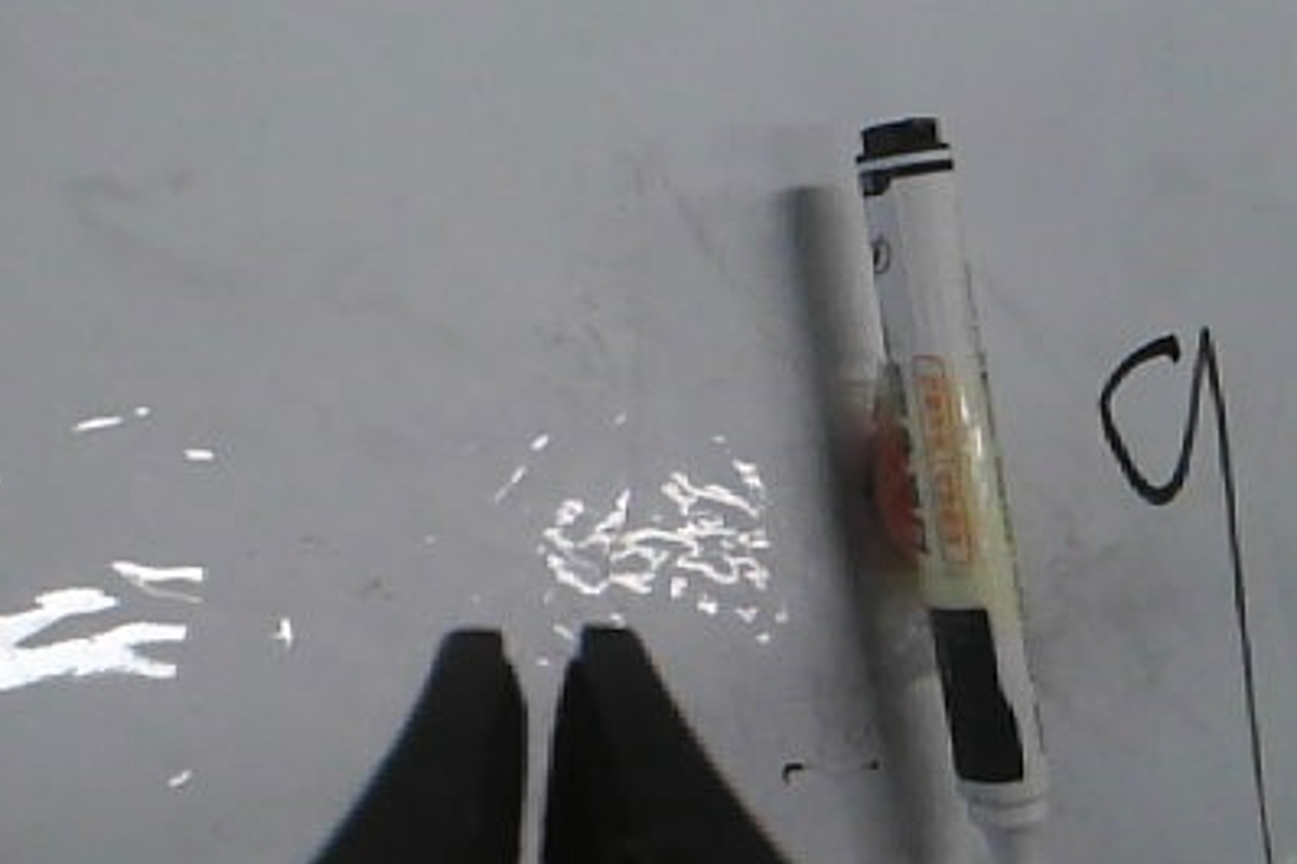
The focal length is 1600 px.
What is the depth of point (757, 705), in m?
0.266
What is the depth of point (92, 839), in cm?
20.5
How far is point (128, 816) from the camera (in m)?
0.208
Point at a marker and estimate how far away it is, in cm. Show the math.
Position in the image: (907, 164)
Opposite edges: (923, 541), (1007, 528)
Size in pixels = √((1007 − 923)² + (541 − 528)²) = 85 px
True size ≈ 1.4 cm
Distance from the camera = focal length × true size / size in pixels = 1600 × 1.4 / 85 = 26.4 cm
